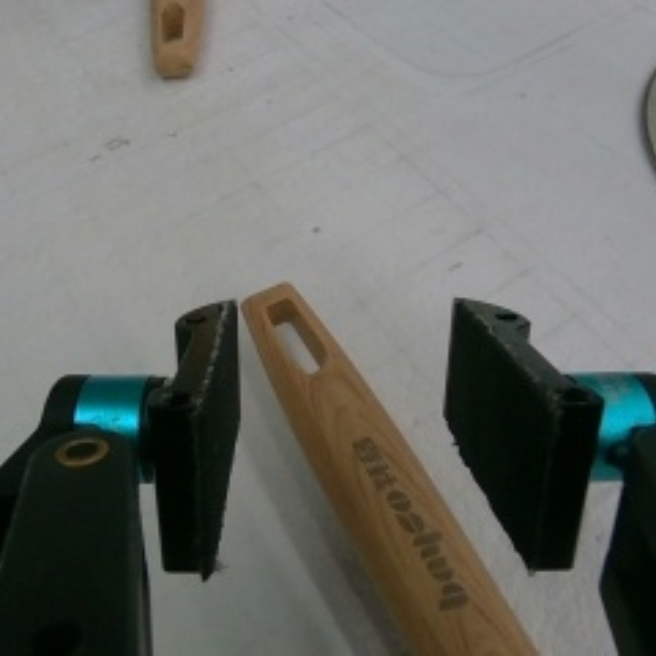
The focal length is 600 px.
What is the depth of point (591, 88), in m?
0.217
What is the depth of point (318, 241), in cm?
18.7
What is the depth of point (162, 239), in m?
0.192
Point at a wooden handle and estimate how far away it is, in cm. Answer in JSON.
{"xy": [455, 619], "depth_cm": 11.7}
